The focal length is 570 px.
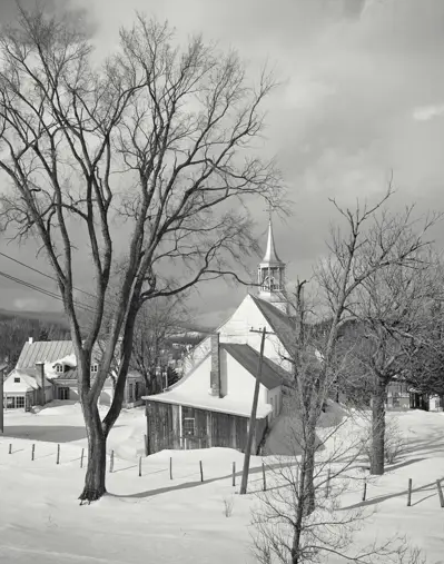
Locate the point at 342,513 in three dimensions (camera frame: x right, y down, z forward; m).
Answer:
(3.36, 6.49, 16.10)

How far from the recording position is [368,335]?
64.6ft

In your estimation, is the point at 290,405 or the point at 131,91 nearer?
the point at 131,91

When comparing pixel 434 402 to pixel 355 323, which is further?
pixel 434 402

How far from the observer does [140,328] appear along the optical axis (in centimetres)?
5539

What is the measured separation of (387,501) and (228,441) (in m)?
13.8

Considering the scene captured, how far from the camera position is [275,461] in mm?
23018

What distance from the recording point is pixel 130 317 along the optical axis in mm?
16504

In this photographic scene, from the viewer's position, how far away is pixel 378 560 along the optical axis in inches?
469

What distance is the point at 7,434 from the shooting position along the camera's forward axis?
3635cm

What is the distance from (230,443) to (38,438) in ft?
44.7

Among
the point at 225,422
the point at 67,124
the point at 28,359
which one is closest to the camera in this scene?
the point at 67,124

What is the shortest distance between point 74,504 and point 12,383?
154ft

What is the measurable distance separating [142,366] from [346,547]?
150ft

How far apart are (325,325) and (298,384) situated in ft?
18.8

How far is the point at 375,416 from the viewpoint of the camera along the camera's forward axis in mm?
20774

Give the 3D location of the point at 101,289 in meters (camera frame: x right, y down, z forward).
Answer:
(-3.40, 0.22, 16.13)

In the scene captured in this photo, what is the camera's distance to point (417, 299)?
2010cm

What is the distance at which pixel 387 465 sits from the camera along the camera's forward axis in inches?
899

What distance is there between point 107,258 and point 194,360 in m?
34.8

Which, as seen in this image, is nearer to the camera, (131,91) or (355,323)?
(131,91)

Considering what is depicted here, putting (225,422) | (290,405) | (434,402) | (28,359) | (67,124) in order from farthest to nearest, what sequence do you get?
(28,359), (434,402), (225,422), (290,405), (67,124)

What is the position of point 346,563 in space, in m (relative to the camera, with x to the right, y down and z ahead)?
(2.54, 5.75, 11.72)
